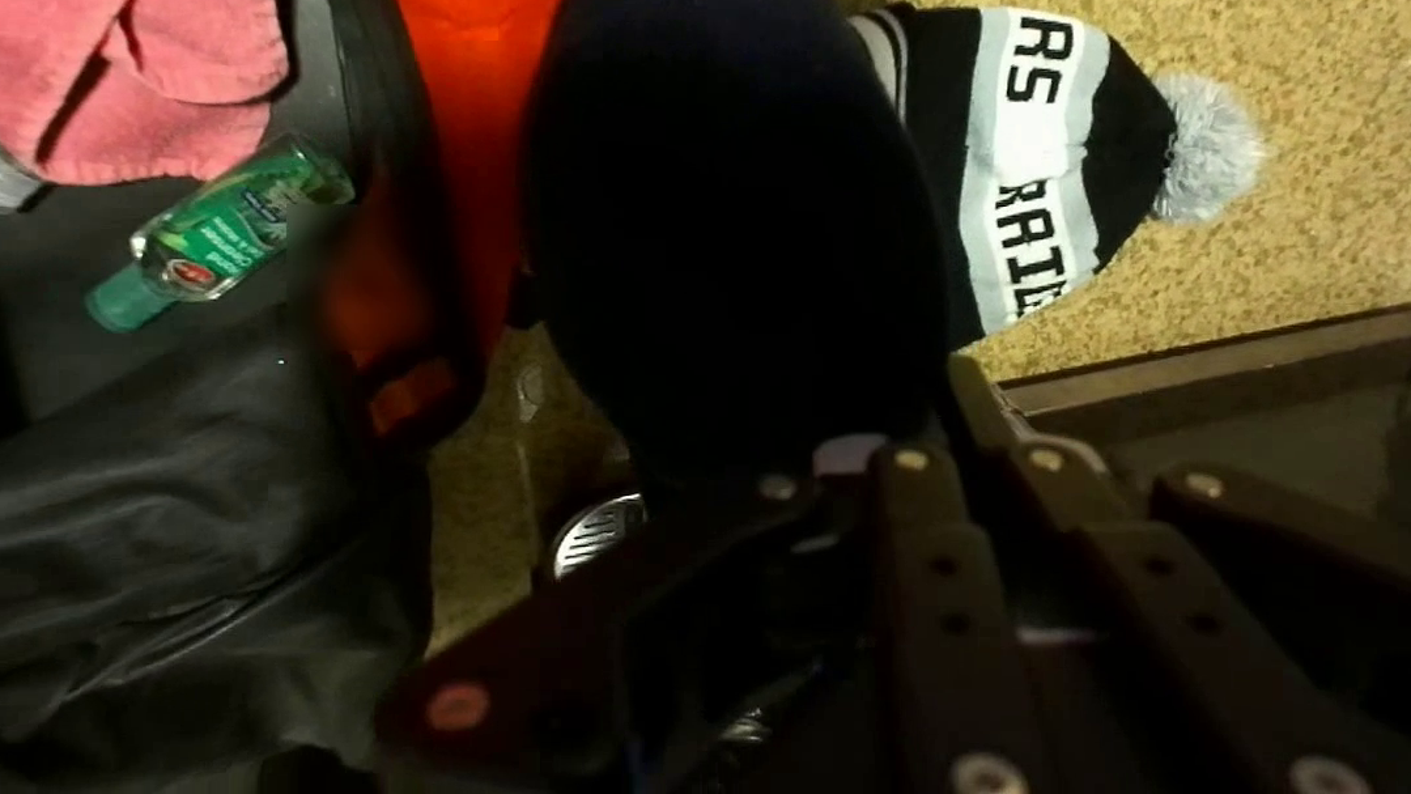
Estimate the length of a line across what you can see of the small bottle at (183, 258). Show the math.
Physical size ≈ 12.0 cm
Endpoints: (94, 318), (332, 159)
Size in pixels = √((332 − 94)² + (318 − 159)²) = 286 px
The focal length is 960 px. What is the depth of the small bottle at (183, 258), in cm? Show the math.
Distance from the camera = focal length × physical size ÷ size in pixels = 960 × 12.0 ÷ 286 = 40.3 cm
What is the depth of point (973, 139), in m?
0.49
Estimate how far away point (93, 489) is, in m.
0.34
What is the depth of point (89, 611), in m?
0.34
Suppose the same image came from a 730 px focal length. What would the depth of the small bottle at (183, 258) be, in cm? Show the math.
Distance from the camera = focal length × physical size ÷ size in pixels = 730 × 12.0 ÷ 286 = 30.6 cm
